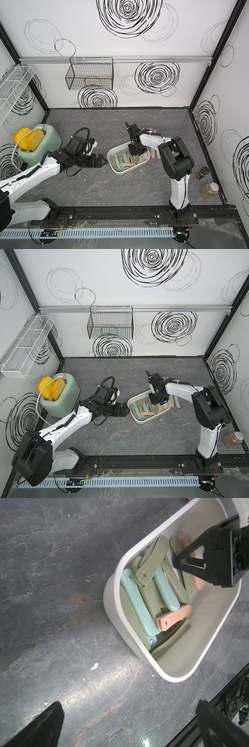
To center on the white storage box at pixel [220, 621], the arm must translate right.
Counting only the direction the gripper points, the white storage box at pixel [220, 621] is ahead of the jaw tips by fourteen centimetres.
